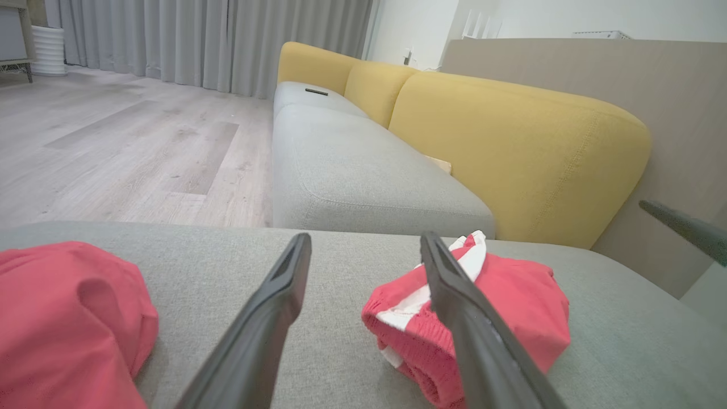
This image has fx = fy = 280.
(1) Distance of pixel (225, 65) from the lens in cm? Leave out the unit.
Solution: 299.4
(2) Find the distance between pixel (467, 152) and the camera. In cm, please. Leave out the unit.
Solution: 96.2
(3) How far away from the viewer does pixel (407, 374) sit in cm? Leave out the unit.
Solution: 21.4
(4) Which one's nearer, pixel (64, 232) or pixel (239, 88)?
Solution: pixel (64, 232)
